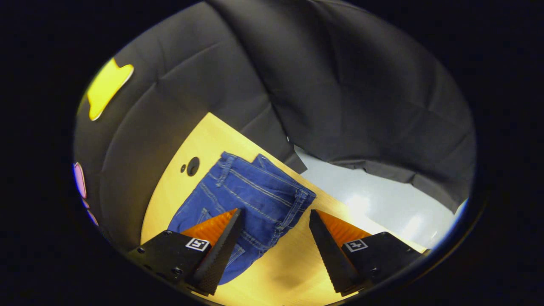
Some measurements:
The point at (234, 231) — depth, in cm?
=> Roughly 10.5 cm
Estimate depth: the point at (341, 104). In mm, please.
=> Roughly 364 mm
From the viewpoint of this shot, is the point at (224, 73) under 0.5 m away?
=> Yep
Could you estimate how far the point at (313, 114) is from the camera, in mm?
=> Roughly 467 mm
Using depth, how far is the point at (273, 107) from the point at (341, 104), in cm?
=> Roughly 27.9 cm
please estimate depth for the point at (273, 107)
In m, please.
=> Roughly 0.535 m
